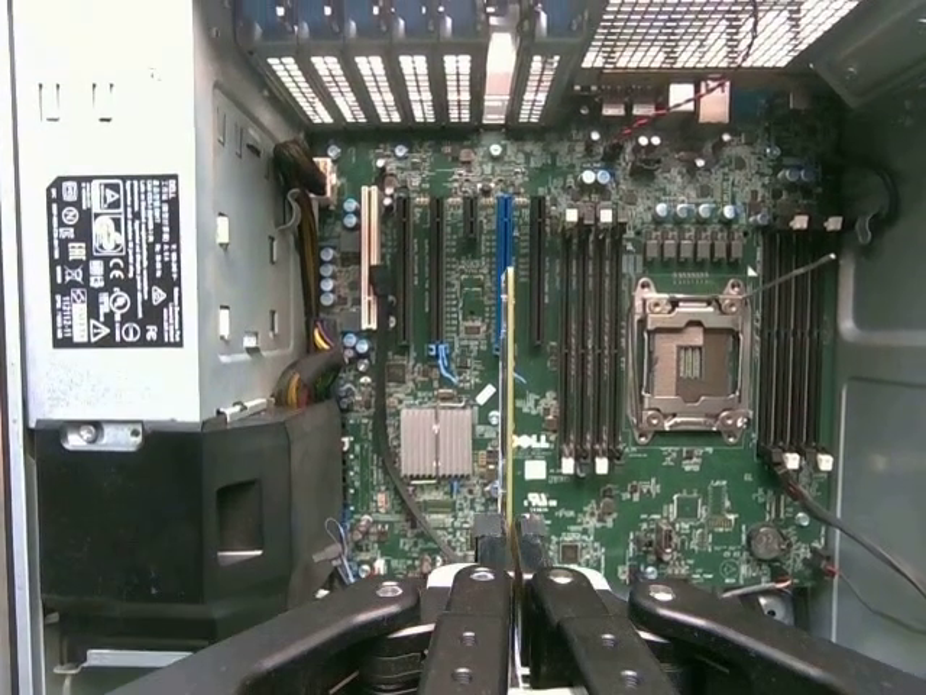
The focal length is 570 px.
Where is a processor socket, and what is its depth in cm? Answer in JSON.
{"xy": [689, 339], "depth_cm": 35.0}
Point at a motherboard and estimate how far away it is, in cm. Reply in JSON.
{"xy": [612, 312], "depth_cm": 35.1}
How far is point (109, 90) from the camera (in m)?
0.21
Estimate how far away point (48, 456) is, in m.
0.21
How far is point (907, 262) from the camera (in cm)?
30.1
